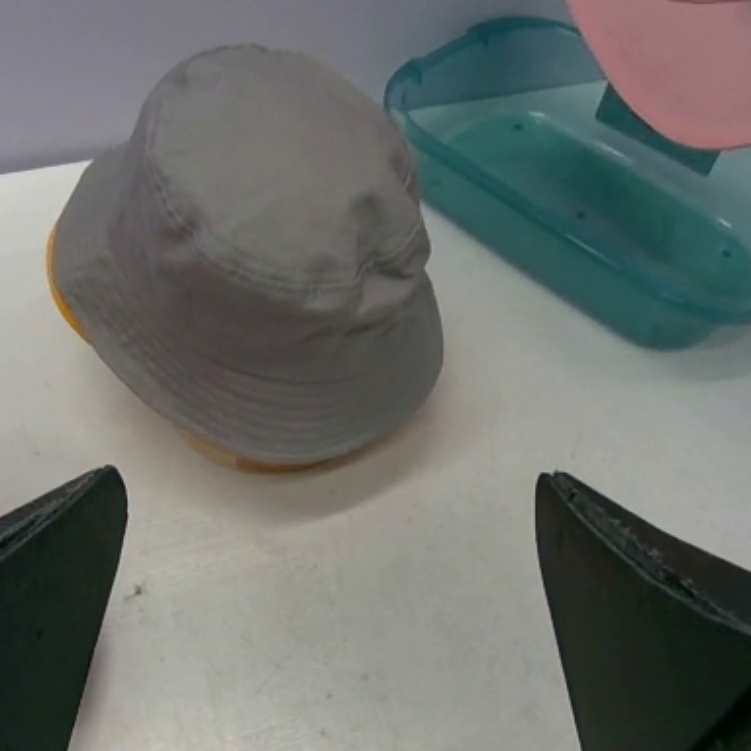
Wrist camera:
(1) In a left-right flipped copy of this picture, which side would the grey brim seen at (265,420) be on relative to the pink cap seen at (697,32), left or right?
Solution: right
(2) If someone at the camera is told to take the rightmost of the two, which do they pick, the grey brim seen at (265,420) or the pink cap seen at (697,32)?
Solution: the pink cap
